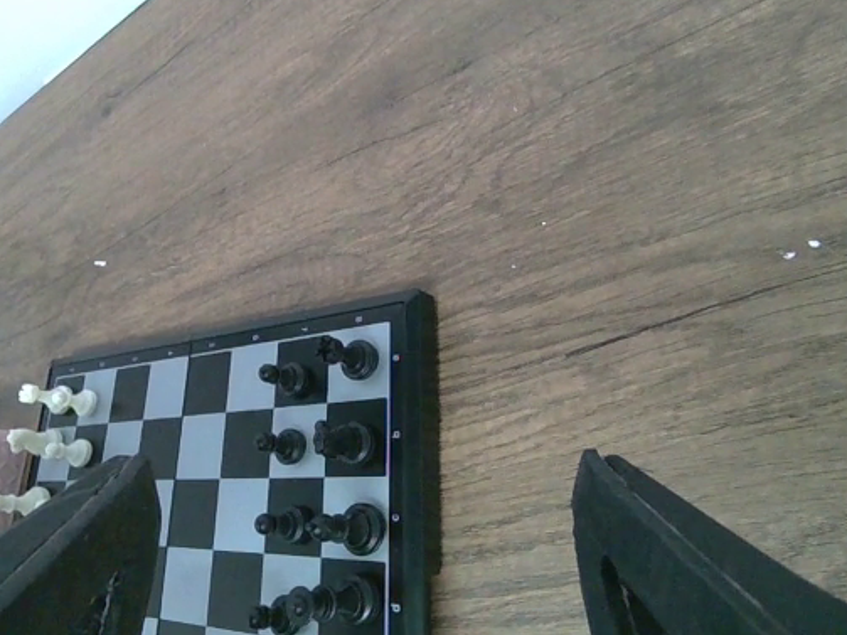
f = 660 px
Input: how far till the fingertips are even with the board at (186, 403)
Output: 8.2 in.
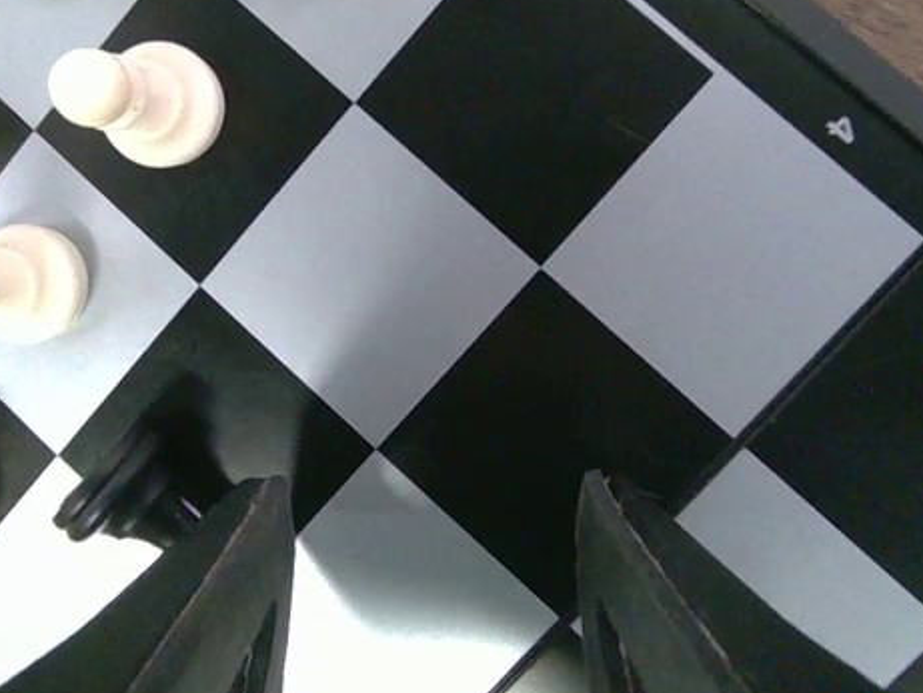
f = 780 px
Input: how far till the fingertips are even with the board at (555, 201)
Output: 0.8 in.
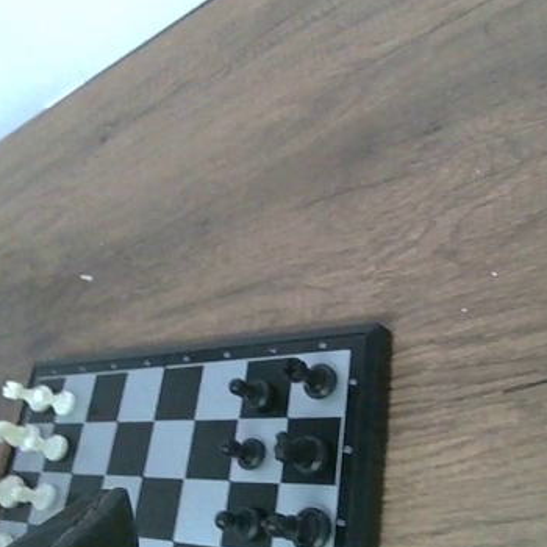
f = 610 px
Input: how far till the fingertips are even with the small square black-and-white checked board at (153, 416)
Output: 8.7 in.
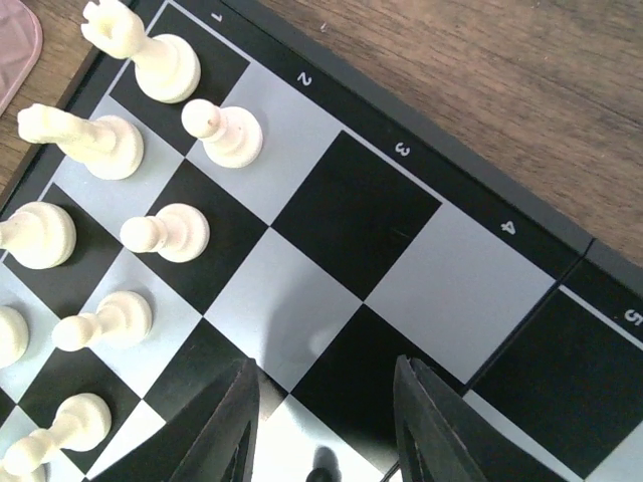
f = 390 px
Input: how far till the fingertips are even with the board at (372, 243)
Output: 0.7 in.
